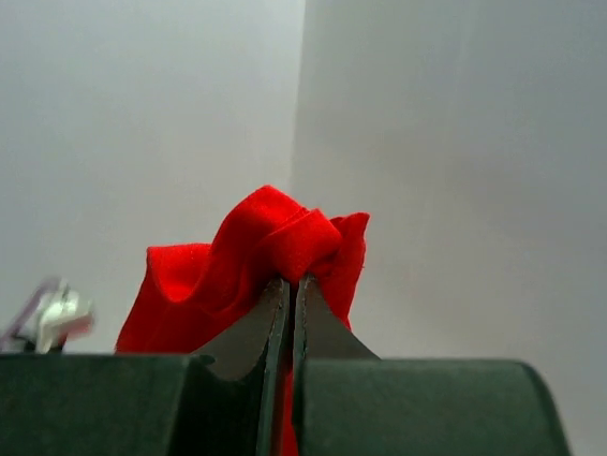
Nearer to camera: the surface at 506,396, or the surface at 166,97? surface at 506,396
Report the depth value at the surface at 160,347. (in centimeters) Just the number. 14.1
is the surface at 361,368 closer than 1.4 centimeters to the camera no
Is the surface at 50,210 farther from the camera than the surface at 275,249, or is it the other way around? surface at 50,210
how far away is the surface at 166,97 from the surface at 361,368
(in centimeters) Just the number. 77.6
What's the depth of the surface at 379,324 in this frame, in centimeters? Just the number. 71.1
